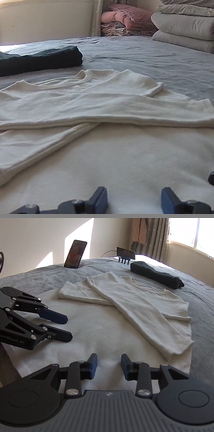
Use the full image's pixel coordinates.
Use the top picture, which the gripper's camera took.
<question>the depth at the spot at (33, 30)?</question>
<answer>It's about 92.8 inches away.</answer>
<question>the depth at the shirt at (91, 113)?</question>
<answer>It's about 10.4 inches away.</answer>
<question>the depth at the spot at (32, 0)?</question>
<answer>It's about 87.7 inches away.</answer>
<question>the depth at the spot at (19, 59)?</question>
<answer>It's about 21.5 inches away.</answer>
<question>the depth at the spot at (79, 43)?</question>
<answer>It's about 51.0 inches away.</answer>
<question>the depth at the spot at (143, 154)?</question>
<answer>It's about 7.9 inches away.</answer>
